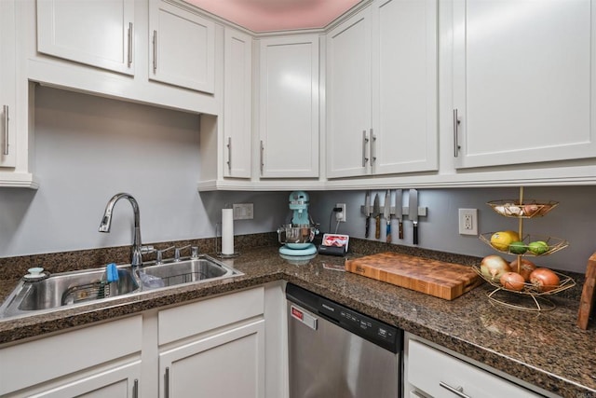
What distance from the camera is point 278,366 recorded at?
4.56 feet

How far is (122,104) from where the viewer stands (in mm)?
1498

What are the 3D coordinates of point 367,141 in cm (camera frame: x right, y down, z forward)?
(34, -28, 138)

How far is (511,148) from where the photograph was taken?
2.98 feet

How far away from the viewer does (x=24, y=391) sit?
0.84 m

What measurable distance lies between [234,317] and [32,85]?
1.31m

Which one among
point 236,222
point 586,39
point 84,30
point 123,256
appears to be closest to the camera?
point 586,39

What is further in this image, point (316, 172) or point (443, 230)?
point (316, 172)

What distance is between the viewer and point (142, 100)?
131 cm

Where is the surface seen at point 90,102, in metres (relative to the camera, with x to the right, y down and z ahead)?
(-1.05, -0.49, 1.41)

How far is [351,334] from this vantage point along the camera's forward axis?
1.02 meters

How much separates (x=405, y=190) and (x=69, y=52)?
1651 mm

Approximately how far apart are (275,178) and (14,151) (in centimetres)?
112

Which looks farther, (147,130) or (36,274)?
(147,130)

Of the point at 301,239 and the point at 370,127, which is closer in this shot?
the point at 370,127

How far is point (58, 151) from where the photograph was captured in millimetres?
1342

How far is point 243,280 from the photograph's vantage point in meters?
1.23

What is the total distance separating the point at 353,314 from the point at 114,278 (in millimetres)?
1060

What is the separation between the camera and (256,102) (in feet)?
5.48

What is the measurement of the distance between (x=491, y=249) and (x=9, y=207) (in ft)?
7.02

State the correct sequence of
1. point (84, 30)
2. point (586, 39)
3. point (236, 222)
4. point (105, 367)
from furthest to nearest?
point (236, 222) → point (84, 30) → point (105, 367) → point (586, 39)

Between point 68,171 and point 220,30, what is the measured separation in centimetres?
106

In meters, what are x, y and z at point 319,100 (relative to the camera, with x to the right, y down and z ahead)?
(0.13, -0.57, 1.63)
